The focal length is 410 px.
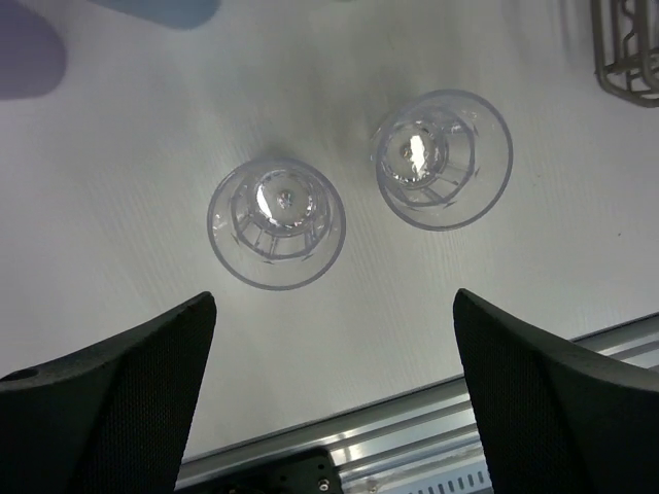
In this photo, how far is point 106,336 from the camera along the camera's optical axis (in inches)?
13.86

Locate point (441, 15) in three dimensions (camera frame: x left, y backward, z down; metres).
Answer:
(-0.078, -0.295, -0.172)

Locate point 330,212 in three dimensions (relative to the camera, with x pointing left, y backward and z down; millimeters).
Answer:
(4, -334, -30)

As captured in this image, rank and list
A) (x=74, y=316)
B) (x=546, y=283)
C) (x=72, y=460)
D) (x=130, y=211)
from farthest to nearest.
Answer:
(x=546, y=283) > (x=74, y=316) > (x=130, y=211) > (x=72, y=460)

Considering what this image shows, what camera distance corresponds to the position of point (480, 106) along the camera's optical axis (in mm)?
270

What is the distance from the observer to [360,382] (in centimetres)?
38.5

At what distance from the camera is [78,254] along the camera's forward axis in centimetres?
32.9

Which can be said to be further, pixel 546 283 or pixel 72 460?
pixel 546 283

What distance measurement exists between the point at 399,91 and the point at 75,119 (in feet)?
0.803

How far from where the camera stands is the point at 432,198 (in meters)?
0.336

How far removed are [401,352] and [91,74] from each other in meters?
0.340

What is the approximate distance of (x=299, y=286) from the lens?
1.152 feet

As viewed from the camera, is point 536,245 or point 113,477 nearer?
point 113,477

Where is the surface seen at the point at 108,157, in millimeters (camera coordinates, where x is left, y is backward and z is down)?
(175, -308, -70)

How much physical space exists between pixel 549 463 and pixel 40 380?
99mm

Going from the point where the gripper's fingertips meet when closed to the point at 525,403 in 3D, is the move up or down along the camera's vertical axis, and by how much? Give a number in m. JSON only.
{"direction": "down", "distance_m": 0.017}

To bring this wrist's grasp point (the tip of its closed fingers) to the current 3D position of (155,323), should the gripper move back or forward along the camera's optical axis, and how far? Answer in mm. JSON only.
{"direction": "back", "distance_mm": 38}

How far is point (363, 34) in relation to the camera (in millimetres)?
295

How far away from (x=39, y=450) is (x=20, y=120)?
32.4 cm

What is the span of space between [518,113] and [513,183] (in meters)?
0.056

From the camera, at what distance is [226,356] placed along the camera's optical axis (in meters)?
0.366

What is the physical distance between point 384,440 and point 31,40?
17.66 inches

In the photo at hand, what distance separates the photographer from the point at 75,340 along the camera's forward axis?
0.351 m

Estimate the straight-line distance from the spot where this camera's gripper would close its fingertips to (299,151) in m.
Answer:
0.195

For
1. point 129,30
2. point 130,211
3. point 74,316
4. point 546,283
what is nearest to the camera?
point 129,30

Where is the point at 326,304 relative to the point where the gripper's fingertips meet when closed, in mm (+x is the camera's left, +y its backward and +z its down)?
(6, -209, 30)

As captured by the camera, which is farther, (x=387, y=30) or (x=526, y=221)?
(x=526, y=221)
